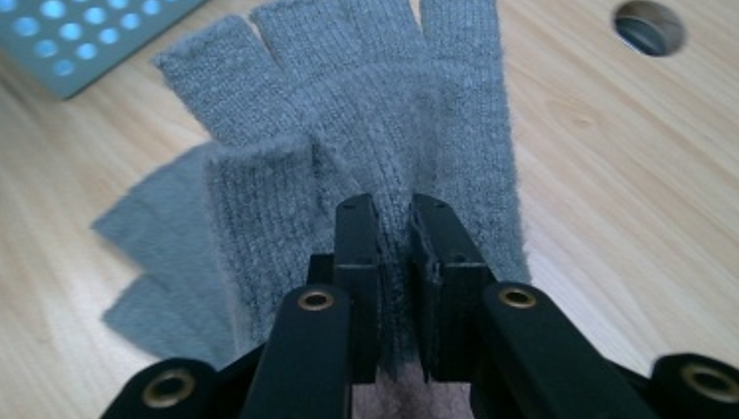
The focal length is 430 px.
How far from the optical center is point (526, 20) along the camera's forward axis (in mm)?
292

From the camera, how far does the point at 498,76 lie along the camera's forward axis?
15.0cm

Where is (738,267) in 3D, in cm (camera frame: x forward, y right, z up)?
(24.2, 20.1, -3.2)

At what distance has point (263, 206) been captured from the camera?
105 millimetres

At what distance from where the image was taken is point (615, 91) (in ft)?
0.905

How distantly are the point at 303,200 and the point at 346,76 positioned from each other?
1.71 inches

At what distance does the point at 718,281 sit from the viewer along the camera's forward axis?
0.238 meters

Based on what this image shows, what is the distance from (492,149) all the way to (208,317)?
151 millimetres

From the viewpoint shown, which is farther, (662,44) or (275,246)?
(662,44)

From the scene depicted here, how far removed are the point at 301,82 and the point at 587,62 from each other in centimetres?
23.3

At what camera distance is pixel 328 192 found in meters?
0.111

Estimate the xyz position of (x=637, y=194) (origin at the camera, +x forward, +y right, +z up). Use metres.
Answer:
(0.253, 0.154, 0.009)

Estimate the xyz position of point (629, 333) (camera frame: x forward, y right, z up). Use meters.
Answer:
(0.225, 0.133, -0.063)

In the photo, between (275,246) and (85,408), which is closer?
(275,246)

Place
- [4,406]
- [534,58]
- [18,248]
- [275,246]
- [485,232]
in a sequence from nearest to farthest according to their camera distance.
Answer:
[275,246] < [485,232] < [4,406] < [18,248] < [534,58]

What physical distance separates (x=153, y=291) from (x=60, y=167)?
9.6 cm

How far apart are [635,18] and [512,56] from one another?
100 millimetres

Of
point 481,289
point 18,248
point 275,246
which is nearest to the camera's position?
point 481,289

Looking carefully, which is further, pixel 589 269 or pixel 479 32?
pixel 589 269

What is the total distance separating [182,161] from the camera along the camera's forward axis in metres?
0.230

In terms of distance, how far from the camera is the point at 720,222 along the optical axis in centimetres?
25.0

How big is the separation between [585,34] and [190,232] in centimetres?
28.0

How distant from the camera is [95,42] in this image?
0.231 meters
